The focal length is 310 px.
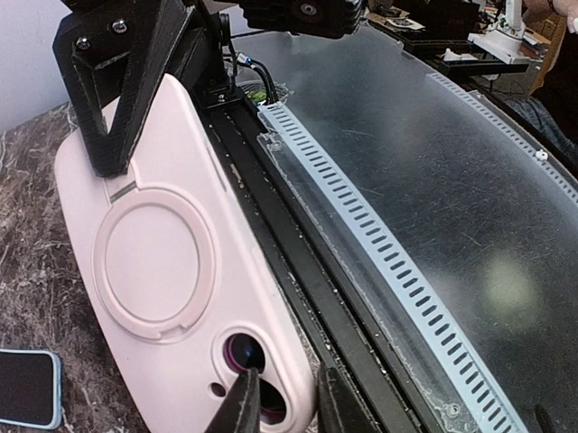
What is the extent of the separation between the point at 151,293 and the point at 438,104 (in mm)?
536

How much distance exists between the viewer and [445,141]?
1.324 ft

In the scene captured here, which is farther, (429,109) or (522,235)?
(429,109)

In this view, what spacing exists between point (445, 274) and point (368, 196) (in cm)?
12.1

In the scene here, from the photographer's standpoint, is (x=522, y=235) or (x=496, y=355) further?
(x=522, y=235)

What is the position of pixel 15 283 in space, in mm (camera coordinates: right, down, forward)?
(-311, 77, 264)

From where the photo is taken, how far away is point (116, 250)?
108 millimetres

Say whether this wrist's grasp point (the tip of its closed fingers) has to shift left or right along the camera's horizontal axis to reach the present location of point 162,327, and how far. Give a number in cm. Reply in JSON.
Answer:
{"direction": "left", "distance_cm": 4.5}

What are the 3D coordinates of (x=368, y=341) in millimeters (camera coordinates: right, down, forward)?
(75, 107, 246)

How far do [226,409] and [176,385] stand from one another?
43 millimetres

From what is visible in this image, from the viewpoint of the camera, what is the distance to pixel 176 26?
0.11 m

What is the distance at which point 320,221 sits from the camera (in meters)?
0.32

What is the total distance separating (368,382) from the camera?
0.721 ft

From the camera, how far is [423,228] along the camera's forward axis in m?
0.31

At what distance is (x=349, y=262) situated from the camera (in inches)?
11.30

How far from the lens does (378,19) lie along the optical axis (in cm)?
262.9

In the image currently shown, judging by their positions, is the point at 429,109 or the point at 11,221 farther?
the point at 429,109

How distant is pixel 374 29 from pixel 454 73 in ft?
0.93

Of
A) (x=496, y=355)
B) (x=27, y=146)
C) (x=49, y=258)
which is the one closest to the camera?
(x=496, y=355)

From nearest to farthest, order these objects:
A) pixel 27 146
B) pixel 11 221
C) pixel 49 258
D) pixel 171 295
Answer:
1. pixel 171 295
2. pixel 49 258
3. pixel 11 221
4. pixel 27 146

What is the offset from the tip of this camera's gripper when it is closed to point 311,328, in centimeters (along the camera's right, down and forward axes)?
(2.2, 4.0, 15.8)

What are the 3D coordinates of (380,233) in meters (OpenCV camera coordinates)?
(0.101, 0.016, 0.306)

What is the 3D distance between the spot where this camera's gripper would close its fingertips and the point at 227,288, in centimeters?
3.8

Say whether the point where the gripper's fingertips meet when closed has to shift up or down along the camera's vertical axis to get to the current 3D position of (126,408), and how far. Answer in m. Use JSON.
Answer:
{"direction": "down", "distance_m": 0.104}

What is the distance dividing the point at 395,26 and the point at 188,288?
3.16m

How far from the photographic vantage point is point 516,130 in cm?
43.9
